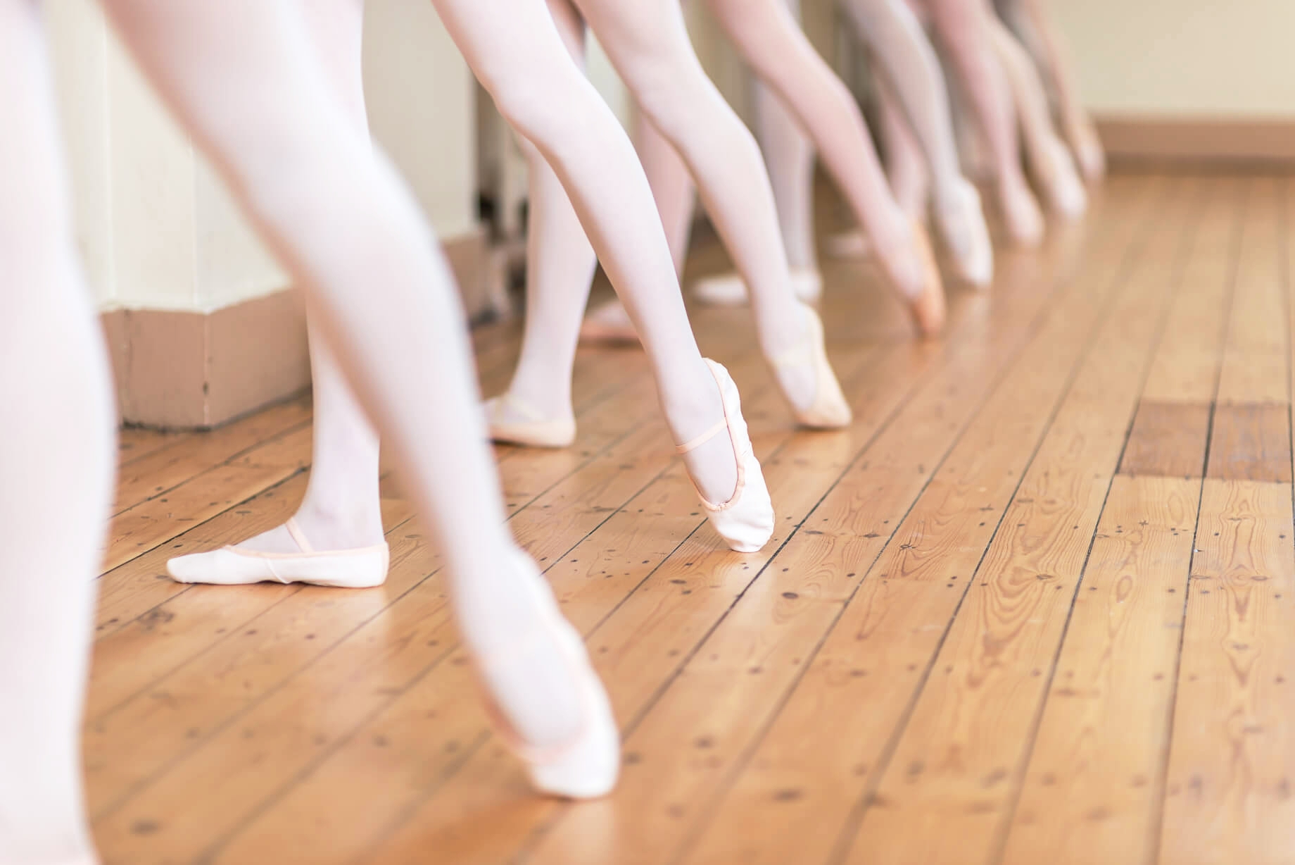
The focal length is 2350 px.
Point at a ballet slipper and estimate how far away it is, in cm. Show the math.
Position in the image: (597, 726)
Opposite edges: (519, 550), (582, 797)
Apparent span = √((582 − 519)² + (797 − 550)²) = 255 px
Real span ≈ 19.3 cm
Depth = focal length × real span ÷ apparent span = 2350 × 19.3 ÷ 255 = 177.9 cm
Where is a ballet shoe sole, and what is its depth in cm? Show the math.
Position in the image: (285, 567)
Opposite edges: (166, 567), (388, 564)
Apparent span = √((388 − 166)² + (567 − 564)²) = 222 px
Real span ≈ 20.7 cm
Depth = focal length × real span ÷ apparent span = 2350 × 20.7 ÷ 222 = 219.1 cm
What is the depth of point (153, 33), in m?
1.635
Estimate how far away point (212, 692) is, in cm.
196.9
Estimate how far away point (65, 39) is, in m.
2.692
